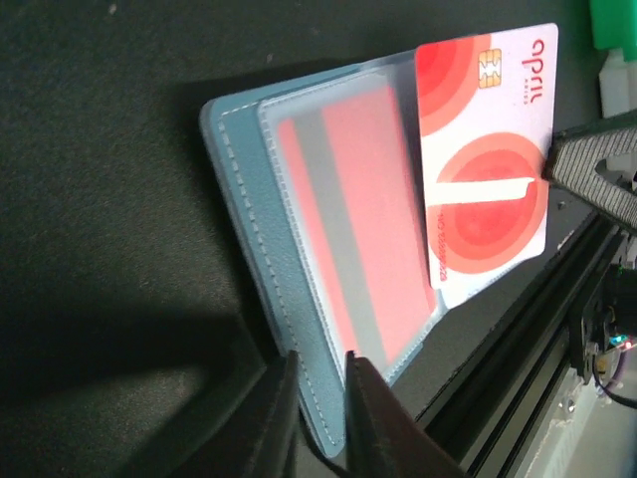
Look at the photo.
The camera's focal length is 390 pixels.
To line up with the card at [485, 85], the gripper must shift right.
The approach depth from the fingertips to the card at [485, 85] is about 6.5 centimeters.
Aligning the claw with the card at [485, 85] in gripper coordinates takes 5.3 centimeters to the right and 6.3 centimeters up.
